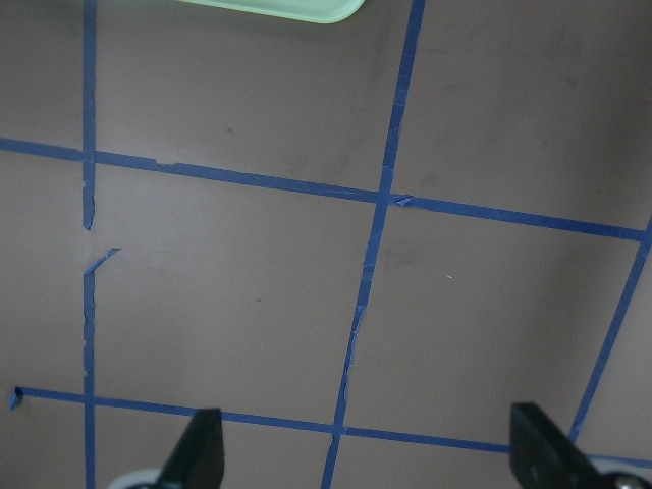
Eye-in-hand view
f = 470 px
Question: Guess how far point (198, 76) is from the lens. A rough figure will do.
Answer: approximately 0.37m

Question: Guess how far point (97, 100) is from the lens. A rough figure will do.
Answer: approximately 0.37m

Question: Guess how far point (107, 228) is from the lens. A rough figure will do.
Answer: approximately 0.41m

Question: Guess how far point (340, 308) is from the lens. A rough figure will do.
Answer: approximately 0.43m

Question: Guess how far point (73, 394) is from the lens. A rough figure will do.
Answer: approximately 0.46m

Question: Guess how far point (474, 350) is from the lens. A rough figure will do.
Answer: approximately 0.45m

